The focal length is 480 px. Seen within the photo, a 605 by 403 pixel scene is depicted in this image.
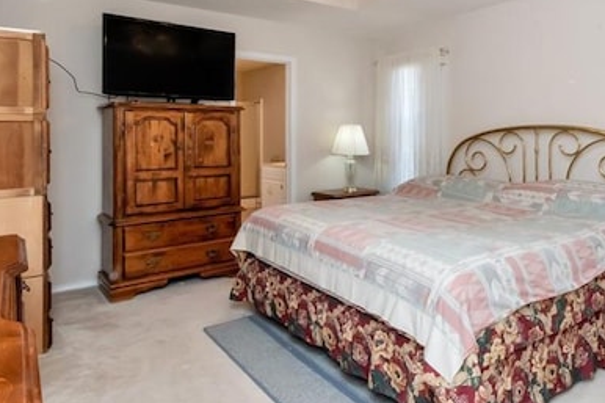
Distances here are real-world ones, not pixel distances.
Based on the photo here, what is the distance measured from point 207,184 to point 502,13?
2.96 meters

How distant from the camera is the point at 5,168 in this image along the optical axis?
2827 mm

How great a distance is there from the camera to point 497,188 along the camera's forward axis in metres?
3.52

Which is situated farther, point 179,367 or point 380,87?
point 380,87

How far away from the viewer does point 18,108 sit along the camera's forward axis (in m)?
2.80

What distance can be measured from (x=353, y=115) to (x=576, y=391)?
377 cm

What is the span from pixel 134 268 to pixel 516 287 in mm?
2929

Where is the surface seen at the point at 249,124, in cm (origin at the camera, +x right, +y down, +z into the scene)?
(-76, -119, 737)

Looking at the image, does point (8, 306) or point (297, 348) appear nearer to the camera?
point (8, 306)

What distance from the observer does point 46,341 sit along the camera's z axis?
9.88ft

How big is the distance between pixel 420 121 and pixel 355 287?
2.93 meters

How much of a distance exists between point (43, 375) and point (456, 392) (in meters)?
2.17

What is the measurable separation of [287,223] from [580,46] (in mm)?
2594

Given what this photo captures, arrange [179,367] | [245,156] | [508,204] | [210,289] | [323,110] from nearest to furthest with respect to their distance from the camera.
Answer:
[179,367]
[508,204]
[210,289]
[323,110]
[245,156]

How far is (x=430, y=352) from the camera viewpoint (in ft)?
5.91

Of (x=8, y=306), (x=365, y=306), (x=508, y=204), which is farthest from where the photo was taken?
(x=508, y=204)

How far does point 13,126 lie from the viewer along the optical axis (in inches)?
111

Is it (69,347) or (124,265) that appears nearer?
(69,347)

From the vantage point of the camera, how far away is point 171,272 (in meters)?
4.06

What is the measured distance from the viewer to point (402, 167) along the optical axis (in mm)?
5051

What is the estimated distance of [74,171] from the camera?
4.11 metres

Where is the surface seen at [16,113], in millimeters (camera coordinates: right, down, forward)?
(-1532, -492, 2798)

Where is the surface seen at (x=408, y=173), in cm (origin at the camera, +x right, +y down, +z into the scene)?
(115, -31, 497)
